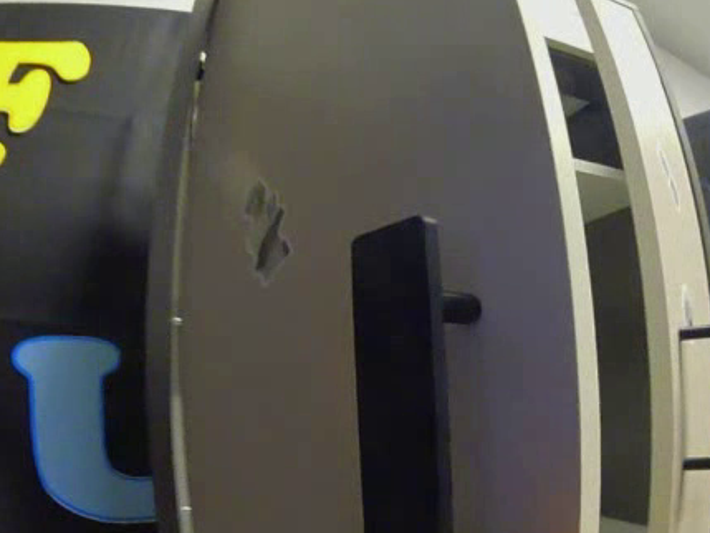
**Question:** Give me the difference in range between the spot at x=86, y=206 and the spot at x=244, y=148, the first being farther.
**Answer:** 44.8 cm

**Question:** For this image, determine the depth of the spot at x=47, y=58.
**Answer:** 76.5 cm

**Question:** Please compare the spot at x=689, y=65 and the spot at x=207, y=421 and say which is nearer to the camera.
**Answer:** The spot at x=207, y=421

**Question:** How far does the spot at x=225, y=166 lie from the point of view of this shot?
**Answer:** 31.5 cm

